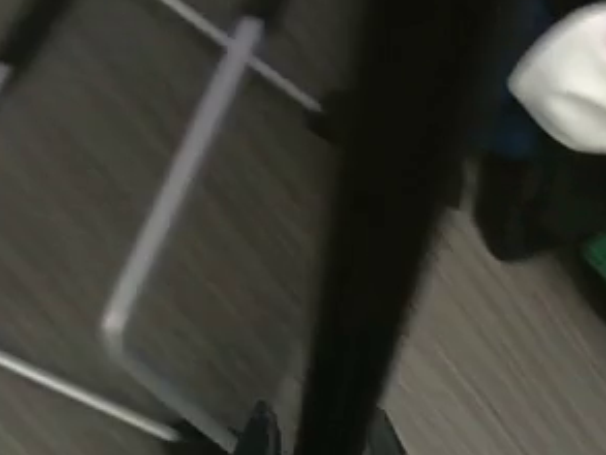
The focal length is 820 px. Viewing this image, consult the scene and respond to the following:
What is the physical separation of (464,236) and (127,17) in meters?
0.170

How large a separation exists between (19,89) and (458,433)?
0.706 feet

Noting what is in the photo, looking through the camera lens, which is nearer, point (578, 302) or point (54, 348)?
point (54, 348)

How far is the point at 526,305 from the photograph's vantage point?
0.377 meters

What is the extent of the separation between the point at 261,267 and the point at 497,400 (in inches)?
4.97

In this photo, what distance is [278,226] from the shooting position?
0.319m

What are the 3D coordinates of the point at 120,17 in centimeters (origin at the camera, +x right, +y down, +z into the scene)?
(-6.6, -7.5, 31.0)

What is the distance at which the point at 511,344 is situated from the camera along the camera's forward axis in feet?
1.201

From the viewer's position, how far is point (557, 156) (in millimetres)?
341

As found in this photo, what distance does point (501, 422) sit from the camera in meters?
0.350

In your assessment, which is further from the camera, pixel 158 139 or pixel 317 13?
pixel 317 13

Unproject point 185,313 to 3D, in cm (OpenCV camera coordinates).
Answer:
(-4.2, 3.1, 28.9)

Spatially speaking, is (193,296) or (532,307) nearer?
(193,296)

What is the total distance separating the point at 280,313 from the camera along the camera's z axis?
309 mm

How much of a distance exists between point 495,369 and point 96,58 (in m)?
0.209

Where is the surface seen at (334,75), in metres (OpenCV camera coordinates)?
(0.014, -0.063, 0.355)

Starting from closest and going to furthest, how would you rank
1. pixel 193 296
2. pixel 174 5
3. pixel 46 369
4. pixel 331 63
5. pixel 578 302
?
1. pixel 46 369
2. pixel 193 296
3. pixel 174 5
4. pixel 331 63
5. pixel 578 302

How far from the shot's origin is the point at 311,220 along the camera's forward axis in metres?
0.328

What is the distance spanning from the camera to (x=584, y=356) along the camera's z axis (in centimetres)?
38.9

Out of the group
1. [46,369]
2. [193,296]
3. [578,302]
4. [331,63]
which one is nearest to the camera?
[46,369]

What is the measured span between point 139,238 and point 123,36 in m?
0.076

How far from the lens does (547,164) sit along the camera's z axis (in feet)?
1.130

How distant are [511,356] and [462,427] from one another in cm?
4.6
